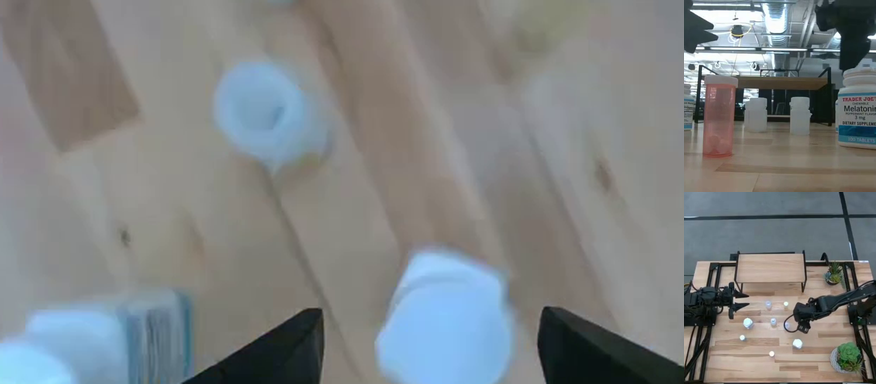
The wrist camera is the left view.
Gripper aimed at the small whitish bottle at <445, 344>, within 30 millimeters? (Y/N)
Y.
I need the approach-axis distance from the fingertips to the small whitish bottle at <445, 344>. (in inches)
About 0.9 inches.
